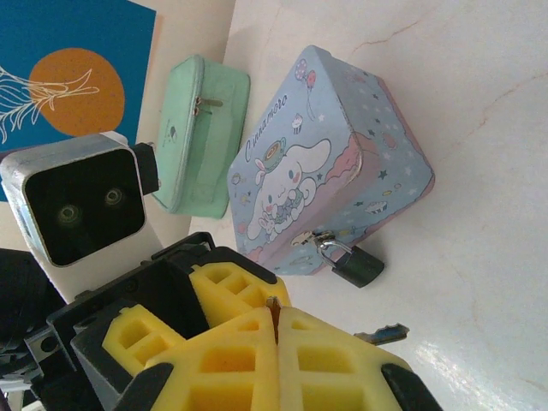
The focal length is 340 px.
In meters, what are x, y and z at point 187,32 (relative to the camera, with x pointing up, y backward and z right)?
(0.355, -0.687, -0.172)

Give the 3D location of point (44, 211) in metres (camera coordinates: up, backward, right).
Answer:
(-0.003, -0.123, -0.084)

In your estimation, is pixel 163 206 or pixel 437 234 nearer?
pixel 437 234

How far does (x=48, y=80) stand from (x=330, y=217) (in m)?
0.623

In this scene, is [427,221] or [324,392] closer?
[324,392]

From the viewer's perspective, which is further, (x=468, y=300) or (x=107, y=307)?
(x=468, y=300)

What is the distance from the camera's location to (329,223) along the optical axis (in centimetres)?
24.7

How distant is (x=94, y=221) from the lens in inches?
5.47

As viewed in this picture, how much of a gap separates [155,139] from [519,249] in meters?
0.675

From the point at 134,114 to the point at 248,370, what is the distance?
2.314 ft

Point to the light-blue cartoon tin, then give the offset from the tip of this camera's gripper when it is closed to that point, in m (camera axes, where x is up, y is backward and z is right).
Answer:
(342, 154), offset (0.065, -0.118, 0.044)

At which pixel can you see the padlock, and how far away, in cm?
(355, 265), 26.1 cm

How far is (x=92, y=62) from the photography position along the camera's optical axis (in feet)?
2.056

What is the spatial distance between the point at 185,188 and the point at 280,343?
0.462 meters

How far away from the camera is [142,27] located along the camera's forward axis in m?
0.648

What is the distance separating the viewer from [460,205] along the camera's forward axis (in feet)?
0.715

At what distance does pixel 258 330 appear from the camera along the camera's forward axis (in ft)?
0.254

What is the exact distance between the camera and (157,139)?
2.350 feet

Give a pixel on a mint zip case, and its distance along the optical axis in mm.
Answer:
(205, 120), 500 mm

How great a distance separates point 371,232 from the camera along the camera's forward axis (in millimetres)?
278
